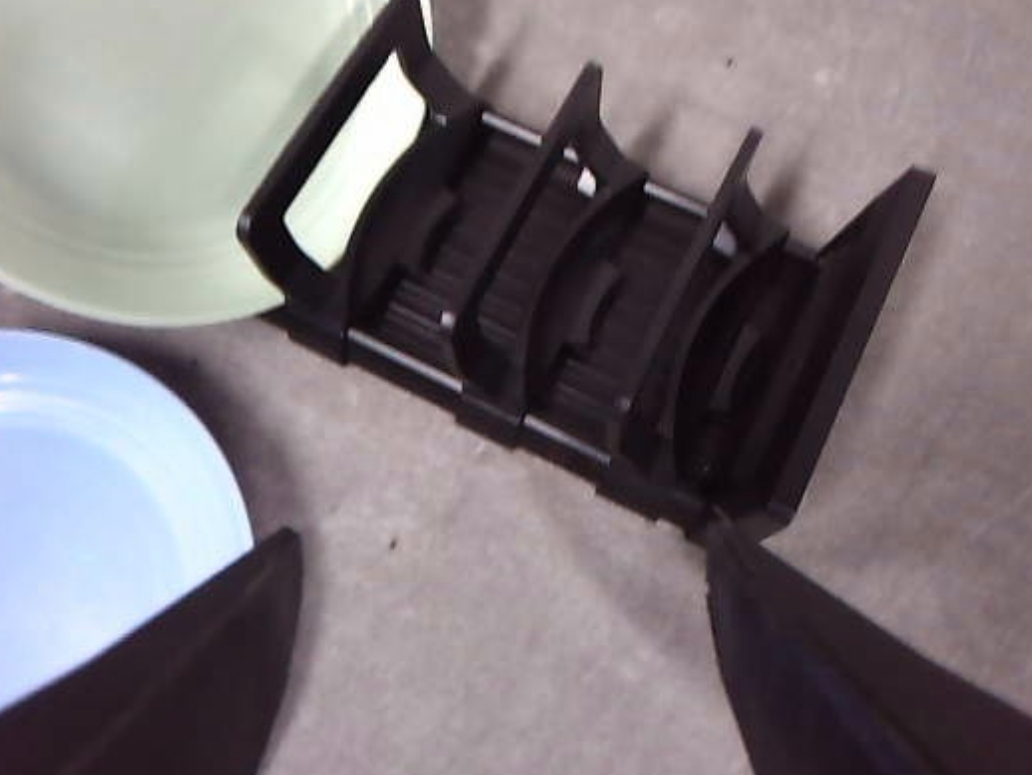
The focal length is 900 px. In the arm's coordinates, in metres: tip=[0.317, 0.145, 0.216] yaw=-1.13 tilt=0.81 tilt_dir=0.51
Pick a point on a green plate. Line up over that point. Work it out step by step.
Green plate: at (108, 66)
Spot straight below the gripper: (540, 675)
Gap right in the image ≈ -0.131 m
Gap up in the image ≈ 0.172 m
Image right, in the arm's axes = (cos(yaw), sin(yaw)) = (cos(-1.13), sin(-1.13)) = (0.427, -0.904)
Image up, in the arm's axes = (-sin(yaw), cos(yaw)) = (0.904, 0.427)
Move = gap right × image right + gap up × image up = -0.131 × (0.427, -0.904) + 0.172 × (0.904, 0.427) = (0.100, 0.192) m
Goal = tip + move = (0.317, 0.145) + (0.100, 0.192) = (0.417, 0.337) m
Length of the move = √(0.100² + 0.192²) = 0.216 m
Lined up already (within 0.02 m)? 0.216 ≥ 0.02, so no
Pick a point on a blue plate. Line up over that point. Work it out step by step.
Blue plate: at (18, 520)
Spot straight below the gripper: (540, 675)
Gap right in the image ≈ -0.179 m
Gap up in the image ≈ 0.049 m
Image right, in the arm's axes = (cos(yaw), sin(yaw)) = (cos(-1.13), sin(-1.13)) = (0.427, -0.904)
Image up, in the arm's axes = (-sin(yaw), cos(yaw)) = (0.904, 0.427)
Move = gap right × image right + gap up × image up = -0.179 × (0.427, -0.904) + 0.049 × (0.904, 0.427) = (-0.032, 0.183) m
Goal = tip + move = (0.317, 0.145) + (-0.032, 0.183) = (0.285, 0.328) m
Length of the move = √((-0.032)² + 0.183²) = 0.186 m
Lined up already (within 0.02 m)? 0.186 ≥ 0.02, so no
